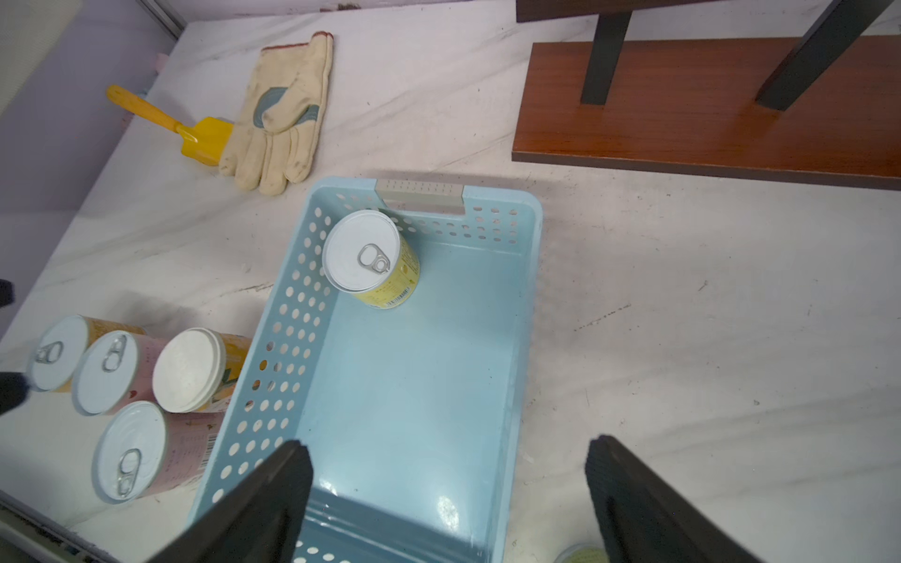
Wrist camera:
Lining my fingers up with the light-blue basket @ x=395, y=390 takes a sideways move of 4.9 cm left.
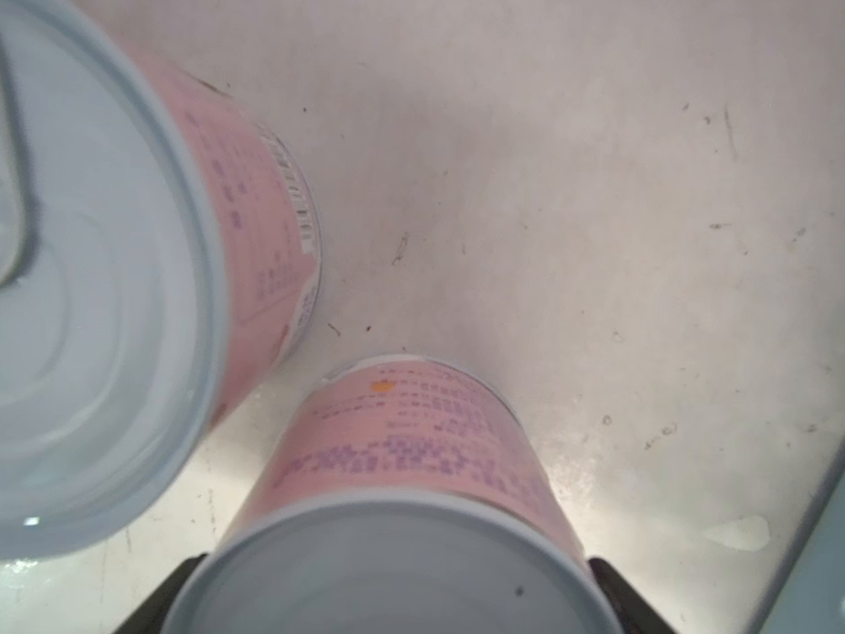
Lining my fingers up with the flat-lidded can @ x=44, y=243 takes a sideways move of 4.5 cm left.
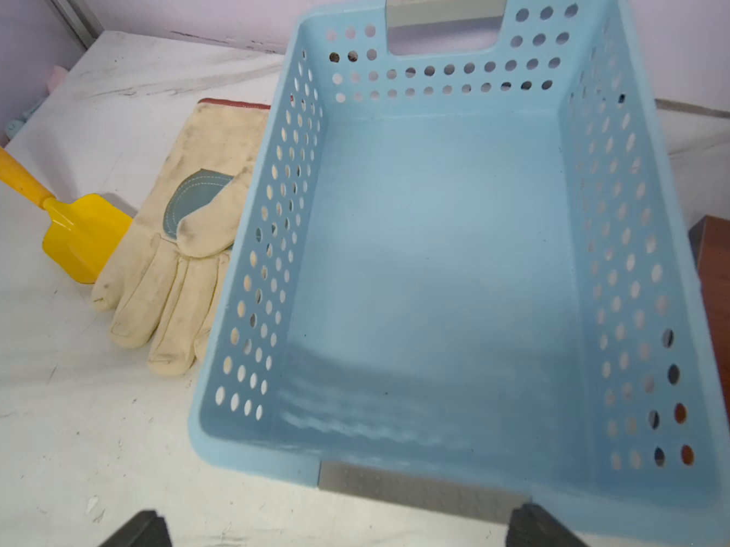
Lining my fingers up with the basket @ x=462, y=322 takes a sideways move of 8.4 cm right.
